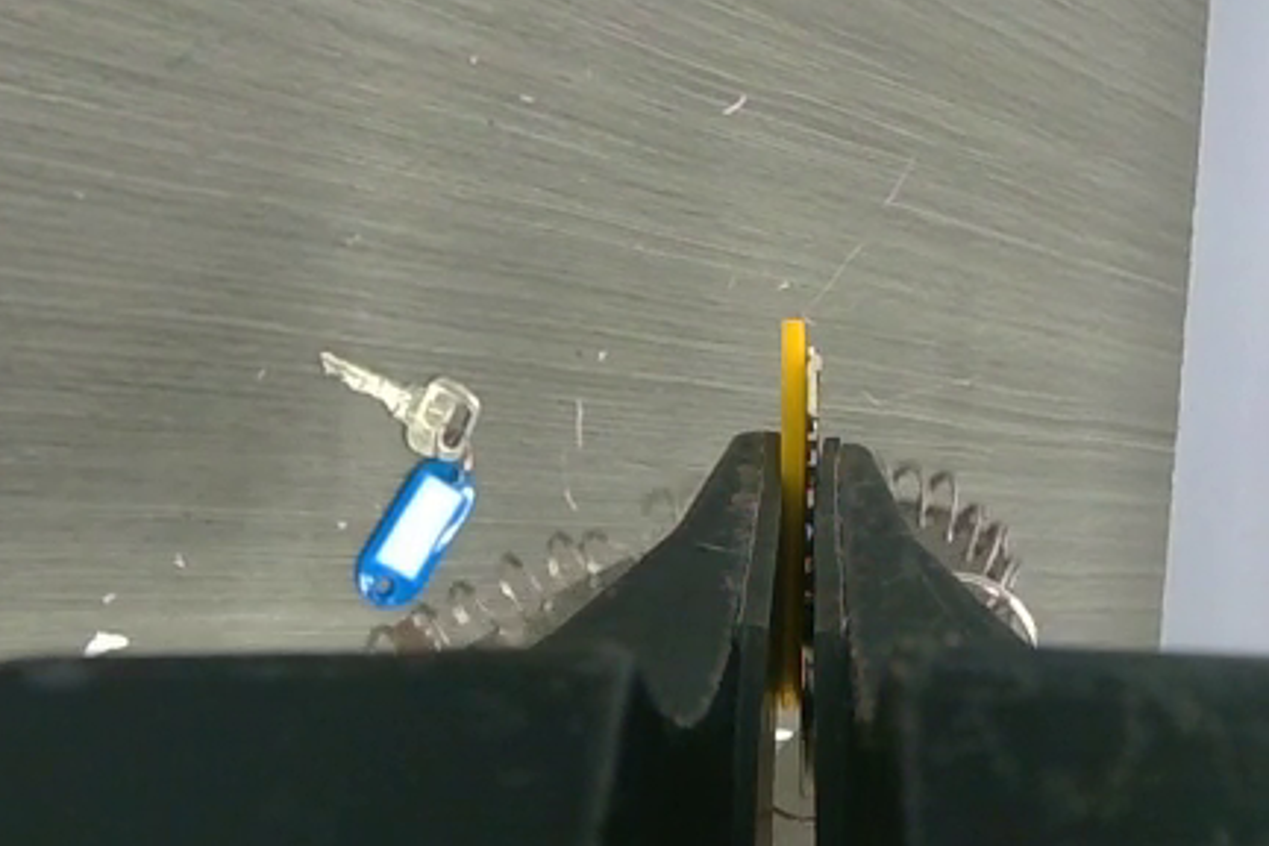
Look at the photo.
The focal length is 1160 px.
- Okay, and how long is the blue-tagged key at (409, 541)?
A. 0.050 m
B. 0.095 m
- A
- Not the length, the width: how wide is the blue-tagged key at (409, 541)?
A. 0.022 m
B. 0.040 m
- A
